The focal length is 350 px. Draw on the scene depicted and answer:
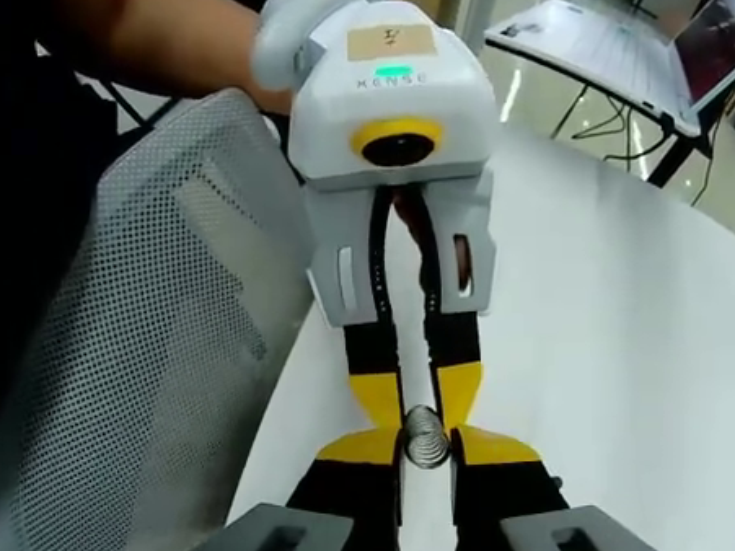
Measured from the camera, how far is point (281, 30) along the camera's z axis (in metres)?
0.086

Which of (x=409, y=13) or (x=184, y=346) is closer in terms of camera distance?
(x=409, y=13)

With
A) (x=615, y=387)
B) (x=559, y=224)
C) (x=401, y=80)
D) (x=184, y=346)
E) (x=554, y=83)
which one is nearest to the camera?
(x=401, y=80)

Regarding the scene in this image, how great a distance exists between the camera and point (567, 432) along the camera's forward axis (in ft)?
0.744

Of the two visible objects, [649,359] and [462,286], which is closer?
[462,286]

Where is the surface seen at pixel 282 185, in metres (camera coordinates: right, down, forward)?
(-0.067, -0.070, 0.258)

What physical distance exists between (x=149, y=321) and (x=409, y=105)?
0.196m

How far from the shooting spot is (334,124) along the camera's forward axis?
0.290ft

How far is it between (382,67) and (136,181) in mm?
163

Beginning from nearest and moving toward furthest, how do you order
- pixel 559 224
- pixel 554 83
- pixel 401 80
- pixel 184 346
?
pixel 401 80
pixel 184 346
pixel 559 224
pixel 554 83

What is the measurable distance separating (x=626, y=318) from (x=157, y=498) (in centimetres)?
44.8

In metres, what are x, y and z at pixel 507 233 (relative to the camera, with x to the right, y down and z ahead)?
(0.140, -0.043, 0.326)

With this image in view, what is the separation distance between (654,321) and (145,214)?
1.484 feet

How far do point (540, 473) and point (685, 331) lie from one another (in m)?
0.366

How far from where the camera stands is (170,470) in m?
0.198

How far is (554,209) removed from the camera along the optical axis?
34.4 cm

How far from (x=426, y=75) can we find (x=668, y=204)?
509 mm

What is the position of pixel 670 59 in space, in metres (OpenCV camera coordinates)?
(0.441, -0.340, 0.291)

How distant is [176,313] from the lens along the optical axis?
206mm

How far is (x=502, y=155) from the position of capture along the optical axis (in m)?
0.387

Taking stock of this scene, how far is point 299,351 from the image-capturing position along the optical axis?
27.2 cm

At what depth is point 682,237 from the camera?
1.076ft

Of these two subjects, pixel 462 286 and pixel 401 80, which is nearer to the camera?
pixel 401 80
